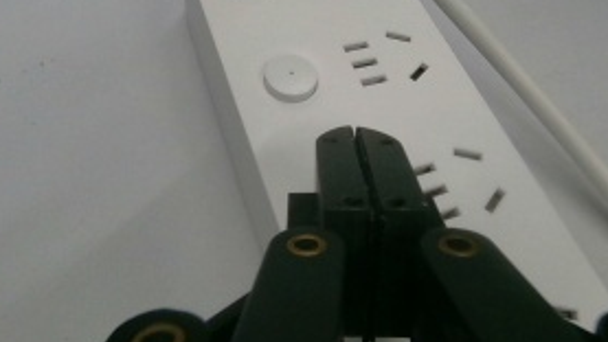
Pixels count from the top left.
With fingers that open to 3 cm, is the round button seen at (290, 75) narrow enough for the gripper to close around it? Answer yes or no. Yes.
the spot where the power strip seen at (325, 55) is: what camera-relative move (left/right, up/down, forward/back) gets the round button seen at (290, 75) there? Give it in centimeters. Positive means right and down and forward. (+1.0, -0.7, +0.8)
